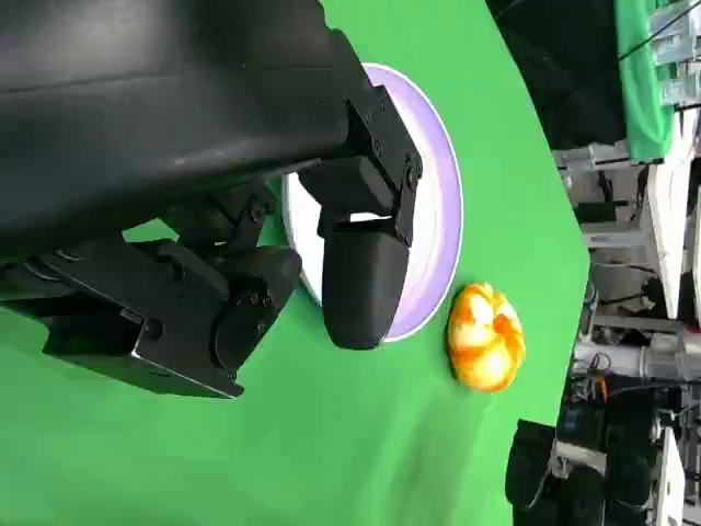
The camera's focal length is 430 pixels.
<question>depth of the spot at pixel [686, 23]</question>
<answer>It's 72.2 centimeters away.</answer>
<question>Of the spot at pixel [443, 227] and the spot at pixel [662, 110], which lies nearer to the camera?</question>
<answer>Going with the spot at pixel [443, 227].</answer>
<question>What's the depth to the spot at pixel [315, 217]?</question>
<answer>About 27.8 centimeters.</answer>
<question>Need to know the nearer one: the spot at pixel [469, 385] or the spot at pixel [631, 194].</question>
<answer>The nearer one is the spot at pixel [469, 385].</answer>
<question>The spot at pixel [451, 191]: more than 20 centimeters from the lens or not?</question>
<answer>Yes.</answer>
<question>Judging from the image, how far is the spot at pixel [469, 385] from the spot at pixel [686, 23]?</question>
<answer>Somewhere around 75.9 centimeters.</answer>
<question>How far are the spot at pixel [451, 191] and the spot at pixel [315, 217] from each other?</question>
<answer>The distance is about 15.1 centimeters.</answer>
